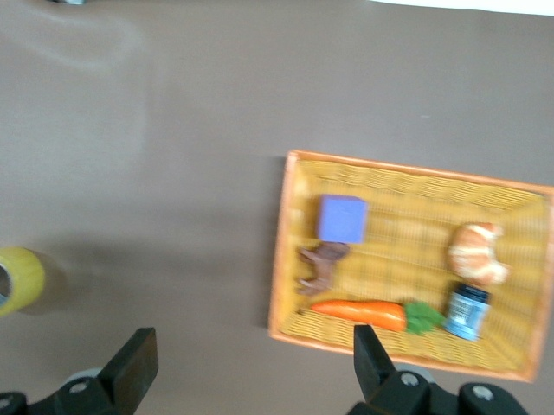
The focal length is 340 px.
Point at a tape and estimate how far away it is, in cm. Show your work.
Position in the image: (22, 271)
Edges: (22, 248), (22, 307)
Size in pixels = 307 - 248 = 59 px
Physical size ≈ 9.7 cm
Distance = focal length × physical size / size in pixels = 340 × 9.7 / 59 = 55.9 cm
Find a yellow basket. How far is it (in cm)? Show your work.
Position in the image: (418, 203)
Edges: (401, 361), (428, 168)
Size in pixels = √((428 - 401)² + (361 - 168)²) = 195 px
Physical size ≈ 28.5 cm
Distance = focal length × physical size / size in pixels = 340 × 28.5 / 195 = 49.7 cm
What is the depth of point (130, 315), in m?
0.562
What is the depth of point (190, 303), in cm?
55.7
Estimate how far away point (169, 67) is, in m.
0.552
